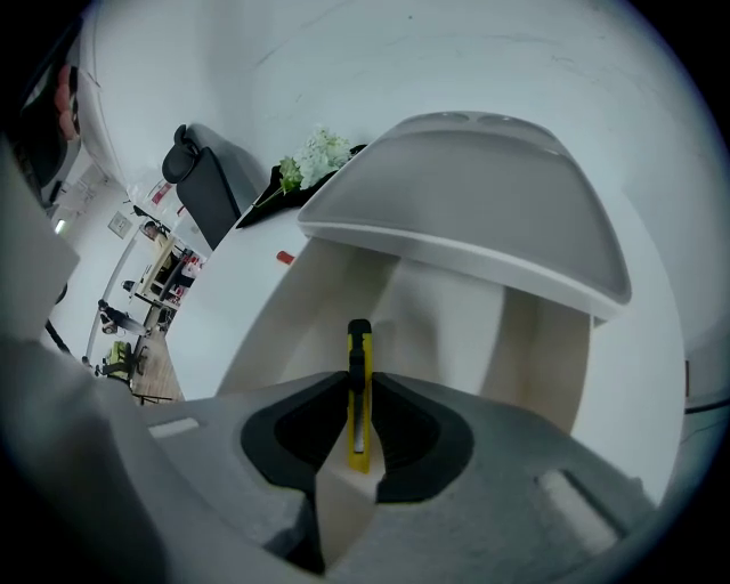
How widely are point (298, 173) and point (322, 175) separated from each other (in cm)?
5.8

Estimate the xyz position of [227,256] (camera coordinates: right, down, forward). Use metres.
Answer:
(-0.300, -0.073, 0.321)

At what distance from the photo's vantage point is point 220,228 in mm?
633

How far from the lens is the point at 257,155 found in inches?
16.41

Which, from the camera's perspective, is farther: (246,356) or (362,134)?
(362,134)

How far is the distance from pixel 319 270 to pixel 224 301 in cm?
24.6

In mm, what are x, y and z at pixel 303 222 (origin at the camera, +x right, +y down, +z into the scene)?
(-38, -43, 104)

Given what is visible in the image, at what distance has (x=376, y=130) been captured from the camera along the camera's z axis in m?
0.27

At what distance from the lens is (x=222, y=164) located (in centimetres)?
48.4

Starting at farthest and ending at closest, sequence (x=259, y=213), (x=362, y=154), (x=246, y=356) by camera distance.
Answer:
1. (x=259, y=213)
2. (x=362, y=154)
3. (x=246, y=356)

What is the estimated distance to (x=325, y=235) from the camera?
102 mm

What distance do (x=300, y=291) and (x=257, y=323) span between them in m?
0.04

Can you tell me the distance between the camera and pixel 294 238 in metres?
0.26

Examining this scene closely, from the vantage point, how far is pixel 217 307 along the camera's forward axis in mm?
253

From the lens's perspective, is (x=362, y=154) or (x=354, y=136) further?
(x=354, y=136)

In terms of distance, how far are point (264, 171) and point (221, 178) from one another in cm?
15.8

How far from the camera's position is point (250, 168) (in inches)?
18.61
